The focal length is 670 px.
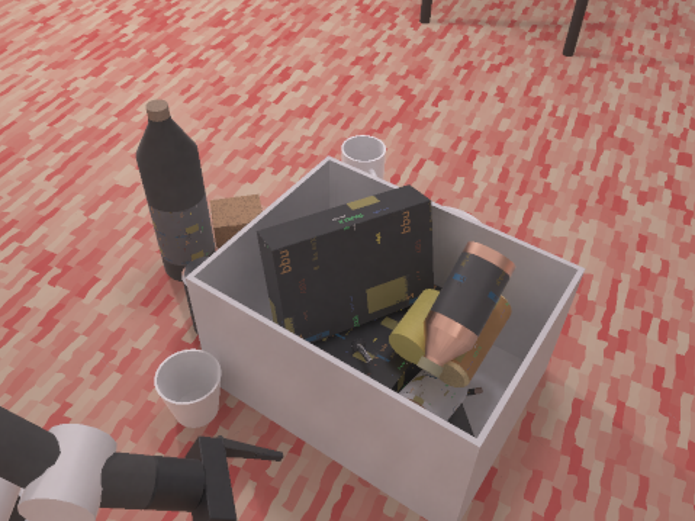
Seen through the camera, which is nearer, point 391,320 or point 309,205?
point 391,320

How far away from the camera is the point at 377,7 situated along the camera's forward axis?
1815mm

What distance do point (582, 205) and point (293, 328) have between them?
678 millimetres

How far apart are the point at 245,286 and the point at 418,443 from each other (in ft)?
1.124

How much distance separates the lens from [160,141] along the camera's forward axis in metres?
0.933

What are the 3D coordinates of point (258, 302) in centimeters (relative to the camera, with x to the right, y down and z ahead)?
(-13.1, 6.2, 99.6)

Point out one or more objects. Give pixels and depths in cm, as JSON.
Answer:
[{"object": "bottle", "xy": [463, 305], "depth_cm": 78.6}, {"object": "box", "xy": [348, 263], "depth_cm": 85.7}, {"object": "cup", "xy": [189, 385], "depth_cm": 95.5}]

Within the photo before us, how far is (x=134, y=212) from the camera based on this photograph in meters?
1.229

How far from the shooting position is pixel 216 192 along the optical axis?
1272 mm

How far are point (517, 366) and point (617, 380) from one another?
0.486 ft

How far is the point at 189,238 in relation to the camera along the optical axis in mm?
1047

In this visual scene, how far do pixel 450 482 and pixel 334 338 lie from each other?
248mm

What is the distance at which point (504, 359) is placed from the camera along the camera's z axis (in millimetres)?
1011

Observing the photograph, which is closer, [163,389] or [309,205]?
[163,389]

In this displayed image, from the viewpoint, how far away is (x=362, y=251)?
0.858m

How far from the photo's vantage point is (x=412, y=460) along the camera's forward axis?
770 millimetres

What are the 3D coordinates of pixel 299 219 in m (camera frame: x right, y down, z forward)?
(-0.061, -0.052, 0.856)
